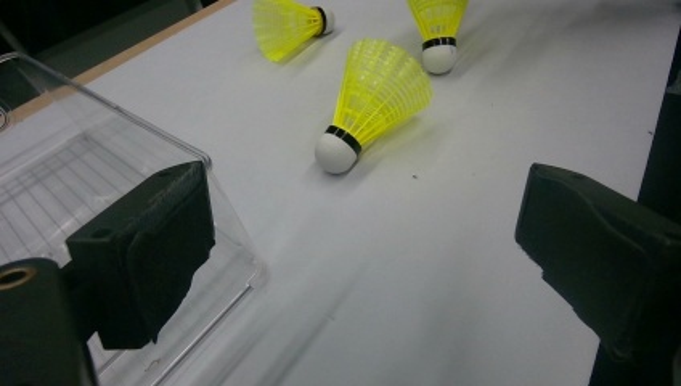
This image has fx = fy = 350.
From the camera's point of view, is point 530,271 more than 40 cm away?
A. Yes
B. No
B
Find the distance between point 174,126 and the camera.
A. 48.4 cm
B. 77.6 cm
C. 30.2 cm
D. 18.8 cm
C
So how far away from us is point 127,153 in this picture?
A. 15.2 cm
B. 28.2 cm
B
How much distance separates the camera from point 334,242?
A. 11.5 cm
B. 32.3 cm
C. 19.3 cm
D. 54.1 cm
C
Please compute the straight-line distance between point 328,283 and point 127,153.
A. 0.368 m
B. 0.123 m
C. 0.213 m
C
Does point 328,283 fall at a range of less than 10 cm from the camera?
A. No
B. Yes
A
